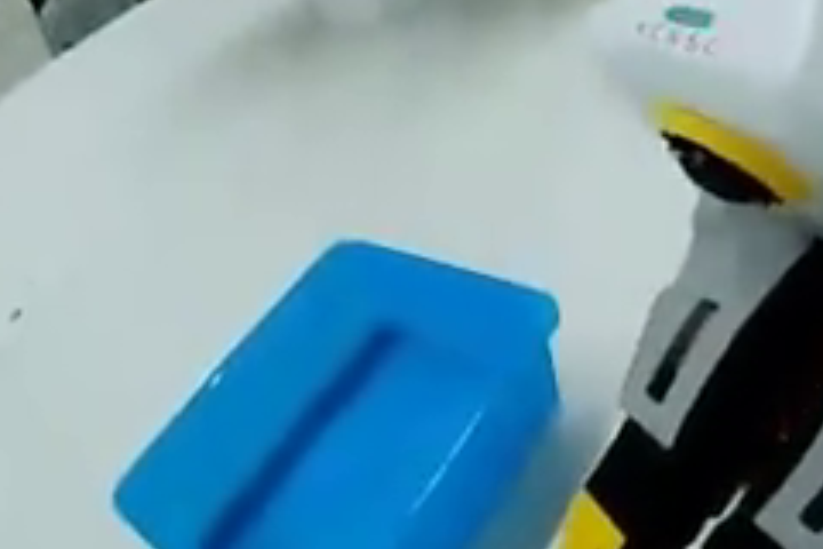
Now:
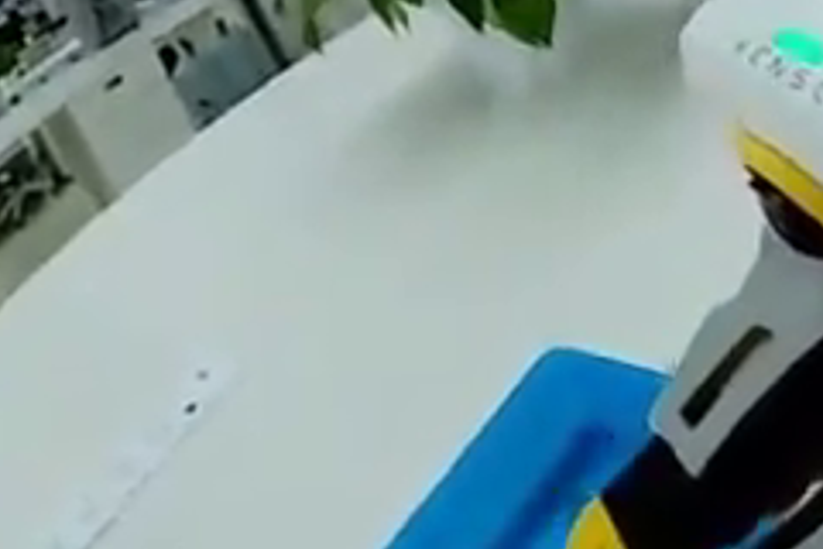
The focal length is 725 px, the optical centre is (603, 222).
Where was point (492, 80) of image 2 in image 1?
[338, 14]
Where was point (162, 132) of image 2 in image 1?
[23, 68]
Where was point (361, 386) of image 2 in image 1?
[173, 291]
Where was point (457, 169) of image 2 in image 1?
[288, 93]
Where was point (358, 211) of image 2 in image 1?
[190, 131]
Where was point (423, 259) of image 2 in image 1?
[244, 174]
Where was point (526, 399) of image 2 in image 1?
[312, 289]
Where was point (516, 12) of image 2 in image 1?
out of view
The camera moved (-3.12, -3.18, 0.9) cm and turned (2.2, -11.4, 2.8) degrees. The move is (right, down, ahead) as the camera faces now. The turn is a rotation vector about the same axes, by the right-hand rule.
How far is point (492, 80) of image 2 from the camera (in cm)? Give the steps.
Match in image 1: (338, 14)
Lens distortion: too large to triangulate
Depth by eye ≈ 74.0 cm
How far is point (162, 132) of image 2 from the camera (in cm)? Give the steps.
Match in image 1: (23, 68)
Lens distortion: too large to triangulate
Depth by eye ≈ 215.6 cm
